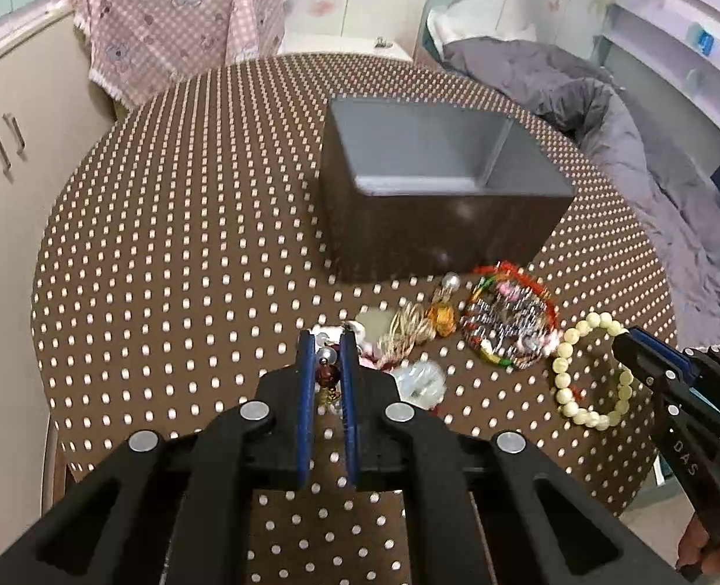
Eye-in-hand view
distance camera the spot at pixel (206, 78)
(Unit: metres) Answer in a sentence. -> Measured from the camera, the spot at pixel (206, 78) is 0.327 m away.
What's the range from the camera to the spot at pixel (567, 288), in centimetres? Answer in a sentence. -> The spot at pixel (567, 288) sits 23.4 cm from the camera.
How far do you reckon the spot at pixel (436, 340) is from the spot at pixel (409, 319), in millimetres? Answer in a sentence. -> The distance from the spot at pixel (436, 340) to the spot at pixel (409, 319) is 22 mm.
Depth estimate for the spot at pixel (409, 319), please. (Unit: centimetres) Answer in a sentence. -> In this image, the depth of the spot at pixel (409, 319) is roughly 18.6 cm.
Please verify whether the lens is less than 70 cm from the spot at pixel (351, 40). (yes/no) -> no
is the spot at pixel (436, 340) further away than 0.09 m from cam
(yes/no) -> yes
